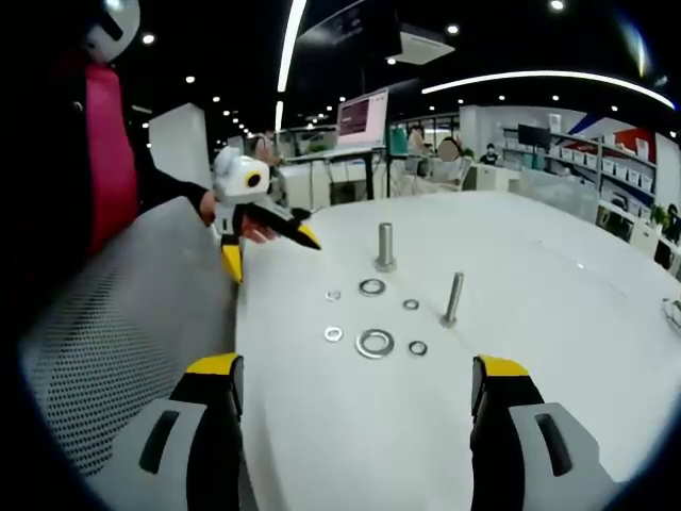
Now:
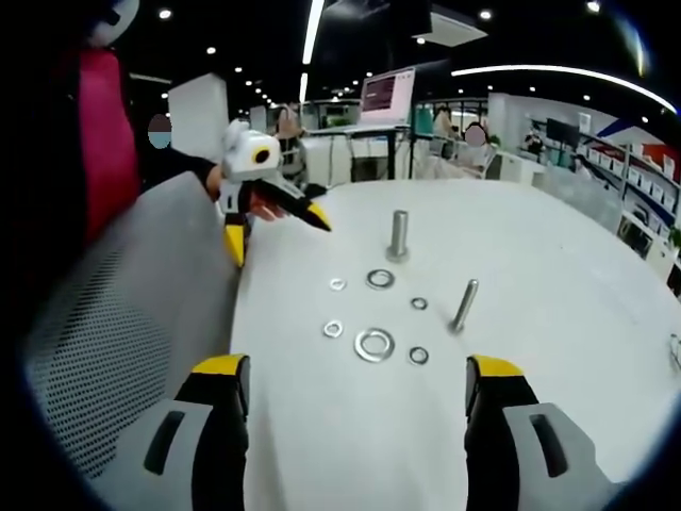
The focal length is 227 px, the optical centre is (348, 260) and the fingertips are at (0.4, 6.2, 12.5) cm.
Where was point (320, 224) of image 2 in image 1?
[310, 243]
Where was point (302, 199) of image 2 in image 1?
[292, 221]
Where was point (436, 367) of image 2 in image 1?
[436, 357]
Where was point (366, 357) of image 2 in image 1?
[367, 354]
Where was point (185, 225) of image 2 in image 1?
[181, 248]
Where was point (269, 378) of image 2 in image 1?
[266, 382]
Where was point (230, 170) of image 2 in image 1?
[223, 194]
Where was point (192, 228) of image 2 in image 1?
[187, 251]
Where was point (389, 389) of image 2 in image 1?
[394, 380]
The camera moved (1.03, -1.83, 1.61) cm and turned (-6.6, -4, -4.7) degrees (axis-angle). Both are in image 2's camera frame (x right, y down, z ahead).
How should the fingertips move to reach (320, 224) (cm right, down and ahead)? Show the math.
Same point in image 1: (310, 243)
Lens distortion: small
Corrected for the turn = (310, 243) rotated by (6.6, 4, 4.7) degrees = (328, 214)
Disparity in y = 214 - 224 = -10 px
Pixels from centre = 214 - 260 = -46 px
Depth = (focal length * move down - pixels from centre * move ahead) / disparity = (227 * (-1.83) - (-46) * 1.61) / (-10) = (-415.41 - (-74.06)) / (-10) = -341.35 / (-10) = 34.1 cm
Right of the camera ~ -4.2 cm
Down from the camera ~ -5.6 cm
Offset = (right, down, depth) - fingertips = (-4.2, -5.6, 34.1) - (0.4, 6.2, 12.5) = (-4.6, -11.8, 21.6) cm
Between the fingers? no
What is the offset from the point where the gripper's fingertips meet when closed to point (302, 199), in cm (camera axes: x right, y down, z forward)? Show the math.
Same point in image 1: (292, 221)
Lens distortion: too large to triangulate
Depth by eye ~ 33.0 cm
Right of the camera ~ -6.9 cm
Down from the camera ~ -9.3 cm
Offset = (right, down, depth) - fingertips = (-6.9, -9.3, 33.0) - (0.4, 6.2, 12.5) = (-7.3, -15.5, 20.5) cm
Between the fingers? no
